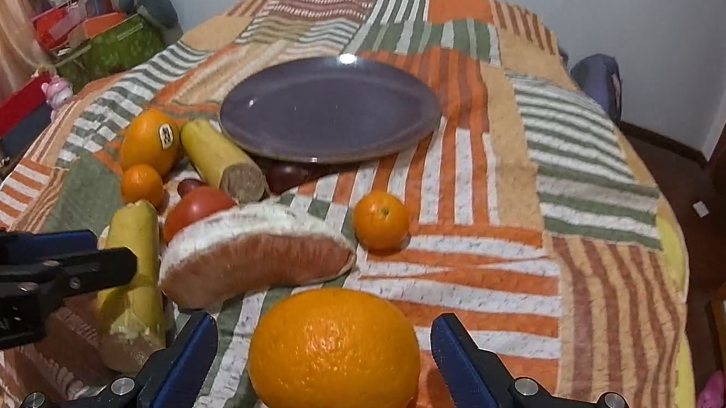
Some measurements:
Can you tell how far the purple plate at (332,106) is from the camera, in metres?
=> 0.294m, roughly.
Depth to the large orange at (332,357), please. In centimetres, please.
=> Looks like 10.3cm.
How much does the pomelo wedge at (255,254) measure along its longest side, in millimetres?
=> 91mm or so.
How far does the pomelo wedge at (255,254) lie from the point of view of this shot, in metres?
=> Looks like 0.155m.
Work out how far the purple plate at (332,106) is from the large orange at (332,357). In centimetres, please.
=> About 24.7cm.
